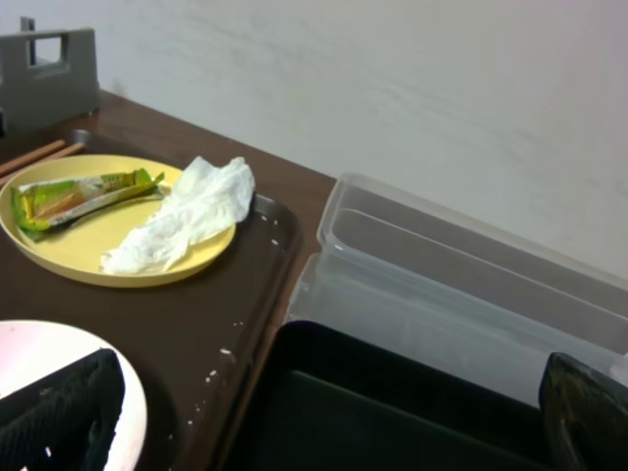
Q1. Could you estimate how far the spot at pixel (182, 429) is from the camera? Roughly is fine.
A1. 25 cm.

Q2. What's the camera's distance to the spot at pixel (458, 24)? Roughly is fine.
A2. 50 cm.

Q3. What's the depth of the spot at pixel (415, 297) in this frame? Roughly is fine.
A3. 28 cm.

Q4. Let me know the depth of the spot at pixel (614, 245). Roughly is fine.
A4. 59 cm.

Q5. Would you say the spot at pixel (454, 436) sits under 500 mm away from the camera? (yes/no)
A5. Yes.

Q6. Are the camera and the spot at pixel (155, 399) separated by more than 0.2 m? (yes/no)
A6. Yes.

